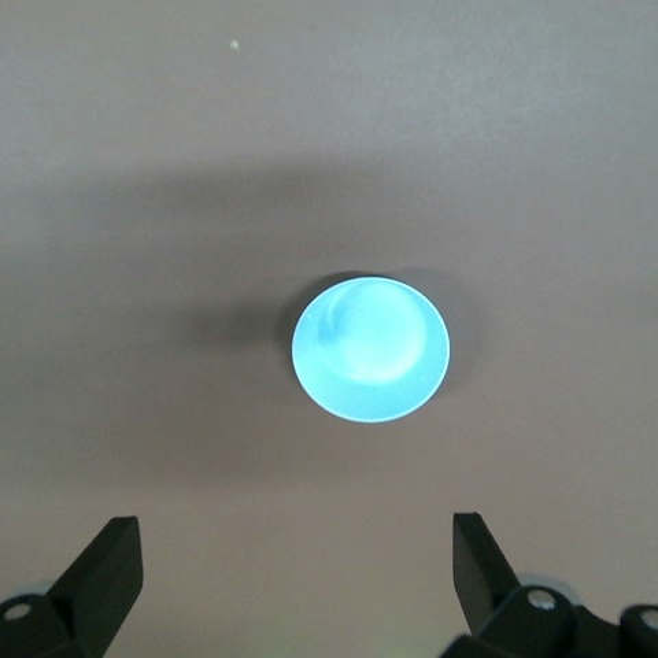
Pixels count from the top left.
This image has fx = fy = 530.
tool tip to the blue bowl at (370, 342): 11.5 in
